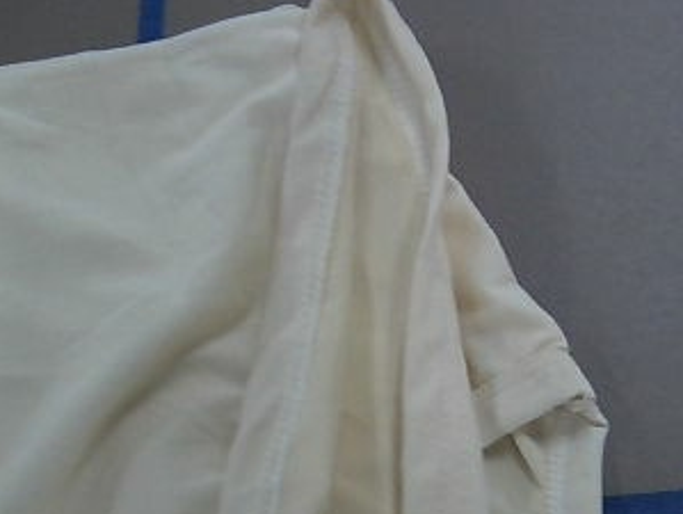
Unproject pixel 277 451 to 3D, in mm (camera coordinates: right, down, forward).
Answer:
(-19, 59, 322)

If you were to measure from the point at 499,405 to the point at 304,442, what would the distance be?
60 mm

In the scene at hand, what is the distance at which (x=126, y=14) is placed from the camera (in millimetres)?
433

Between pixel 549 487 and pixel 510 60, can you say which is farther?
pixel 510 60

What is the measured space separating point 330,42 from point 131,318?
0.397 ft

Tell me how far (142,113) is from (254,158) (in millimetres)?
49

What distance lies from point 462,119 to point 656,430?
0.440 feet

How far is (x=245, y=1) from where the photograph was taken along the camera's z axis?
42.6cm

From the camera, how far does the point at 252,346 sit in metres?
0.350

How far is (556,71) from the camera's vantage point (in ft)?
1.257

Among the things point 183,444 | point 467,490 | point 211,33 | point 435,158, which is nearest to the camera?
point 467,490

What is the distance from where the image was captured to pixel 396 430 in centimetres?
31.8

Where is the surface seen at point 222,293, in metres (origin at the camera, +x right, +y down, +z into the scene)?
(-0.039, 0.012, 0.360)

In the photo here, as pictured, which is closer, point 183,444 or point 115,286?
point 183,444

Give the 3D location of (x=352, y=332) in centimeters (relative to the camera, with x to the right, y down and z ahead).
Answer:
(0.4, 2.4, 34.0)

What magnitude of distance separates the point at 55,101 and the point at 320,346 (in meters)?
0.148

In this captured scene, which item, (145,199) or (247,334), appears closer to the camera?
(247,334)

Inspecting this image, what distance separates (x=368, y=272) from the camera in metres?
0.350

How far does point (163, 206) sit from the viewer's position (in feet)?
1.251

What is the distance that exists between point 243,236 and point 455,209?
0.248 ft

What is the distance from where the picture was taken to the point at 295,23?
1.330 ft

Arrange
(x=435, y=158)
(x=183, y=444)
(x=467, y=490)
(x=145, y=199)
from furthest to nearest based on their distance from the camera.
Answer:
(x=145, y=199) > (x=435, y=158) > (x=183, y=444) > (x=467, y=490)

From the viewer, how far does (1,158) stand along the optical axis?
40.5 centimetres
